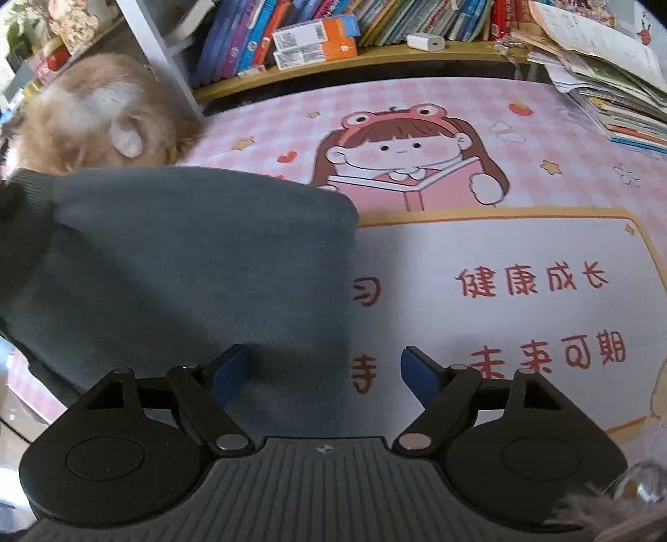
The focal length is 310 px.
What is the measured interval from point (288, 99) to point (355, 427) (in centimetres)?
50.0

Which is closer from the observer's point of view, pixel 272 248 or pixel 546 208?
pixel 272 248

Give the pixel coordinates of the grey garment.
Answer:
[188, 259]

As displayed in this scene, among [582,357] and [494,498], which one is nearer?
[494,498]

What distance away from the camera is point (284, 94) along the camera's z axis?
0.511 m

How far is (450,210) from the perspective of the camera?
254 millimetres

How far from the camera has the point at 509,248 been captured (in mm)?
218

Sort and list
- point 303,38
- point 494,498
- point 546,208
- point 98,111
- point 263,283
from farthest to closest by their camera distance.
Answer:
point 303,38 > point 98,111 > point 546,208 > point 263,283 > point 494,498

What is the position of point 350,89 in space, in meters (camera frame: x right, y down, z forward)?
(0.041, -0.308, 0.439)

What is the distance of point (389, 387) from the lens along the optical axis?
18.8cm

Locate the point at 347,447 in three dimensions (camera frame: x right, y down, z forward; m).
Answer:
(0.004, 0.034, 0.055)

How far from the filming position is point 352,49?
0.427 metres

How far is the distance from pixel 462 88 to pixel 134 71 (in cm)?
53.5

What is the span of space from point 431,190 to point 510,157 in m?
0.111

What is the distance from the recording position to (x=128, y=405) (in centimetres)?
6.2

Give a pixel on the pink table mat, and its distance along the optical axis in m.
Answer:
(483, 135), 0.304 m

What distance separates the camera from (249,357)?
0.411 ft

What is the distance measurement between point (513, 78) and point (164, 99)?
621mm

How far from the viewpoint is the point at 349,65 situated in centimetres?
44.4
